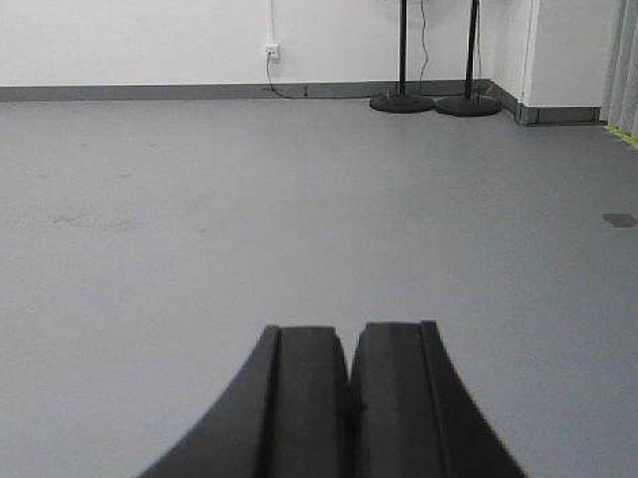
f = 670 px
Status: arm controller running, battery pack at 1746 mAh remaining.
What's the depth to the wall socket at pixel (271, 49)?
3.98 meters

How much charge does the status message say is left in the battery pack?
The battery pack has 1746 mAh remaining.

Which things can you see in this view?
Gripper fingers, grey floor, white wall, wall outlet, cables, two black poles on round bases

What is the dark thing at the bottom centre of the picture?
The gripper's two black fingers

Measure how far the wall socket at pixel (271, 49) and the bare grey floor at pixel (134, 205) are from each other.
1.77 meters

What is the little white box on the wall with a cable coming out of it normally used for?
It is normally used to plug in electrical devices or cables.

